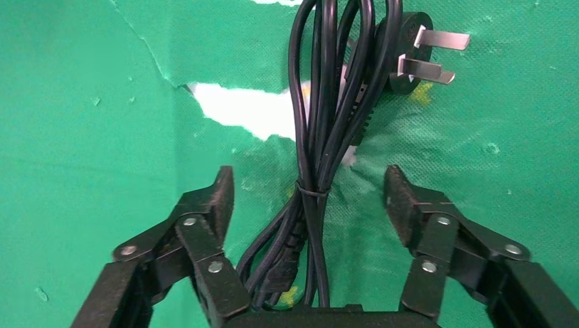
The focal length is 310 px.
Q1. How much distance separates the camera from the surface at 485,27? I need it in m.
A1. I'd estimate 0.148m.

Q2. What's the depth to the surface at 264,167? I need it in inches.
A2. The depth is 7.6in.

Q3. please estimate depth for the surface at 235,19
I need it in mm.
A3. I'd estimate 183mm.

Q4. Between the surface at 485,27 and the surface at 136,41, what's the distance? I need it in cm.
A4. I'd say 20.5cm.

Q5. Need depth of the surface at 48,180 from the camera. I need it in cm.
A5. The depth is 24.8cm.

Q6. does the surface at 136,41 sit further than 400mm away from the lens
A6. Nope

